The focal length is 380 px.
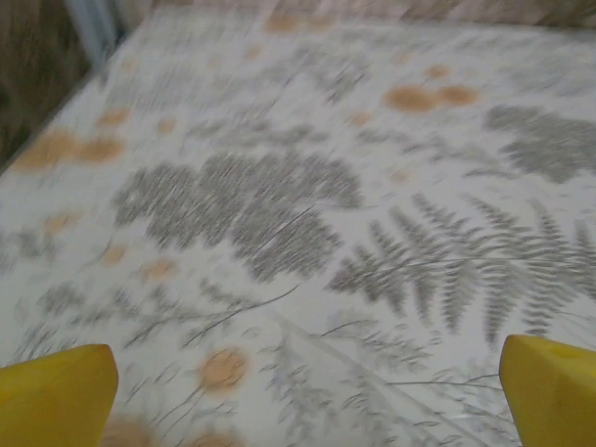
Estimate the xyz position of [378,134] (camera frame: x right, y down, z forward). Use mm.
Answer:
(60, -66, 283)

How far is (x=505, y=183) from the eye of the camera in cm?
24.9

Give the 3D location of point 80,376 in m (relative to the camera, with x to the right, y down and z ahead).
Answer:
(-0.048, 0.033, 0.083)

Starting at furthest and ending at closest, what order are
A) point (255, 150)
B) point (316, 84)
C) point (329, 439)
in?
1. point (316, 84)
2. point (255, 150)
3. point (329, 439)

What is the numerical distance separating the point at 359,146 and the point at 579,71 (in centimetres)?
23.7

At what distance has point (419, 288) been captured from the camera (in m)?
0.198

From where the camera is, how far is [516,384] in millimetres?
88

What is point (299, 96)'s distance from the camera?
1.041 feet

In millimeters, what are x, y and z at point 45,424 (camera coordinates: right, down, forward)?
(-48, 38, 72)

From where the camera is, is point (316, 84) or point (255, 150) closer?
point (255, 150)

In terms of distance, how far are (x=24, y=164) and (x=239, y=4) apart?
28.6 cm

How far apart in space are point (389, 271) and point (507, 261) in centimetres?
6.7

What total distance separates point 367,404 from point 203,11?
0.438 metres

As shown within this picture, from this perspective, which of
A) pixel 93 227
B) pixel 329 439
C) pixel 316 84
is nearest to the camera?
pixel 329 439

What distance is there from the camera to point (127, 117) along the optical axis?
0.298 meters

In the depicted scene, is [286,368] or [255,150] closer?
[286,368]

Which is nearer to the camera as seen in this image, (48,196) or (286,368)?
(286,368)

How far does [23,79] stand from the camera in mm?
347

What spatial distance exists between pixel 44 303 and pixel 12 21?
0.947 feet

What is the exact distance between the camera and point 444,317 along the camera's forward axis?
7.37 inches

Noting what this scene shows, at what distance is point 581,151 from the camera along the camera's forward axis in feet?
0.885

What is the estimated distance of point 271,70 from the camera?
345 mm

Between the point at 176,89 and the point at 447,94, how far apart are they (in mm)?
231
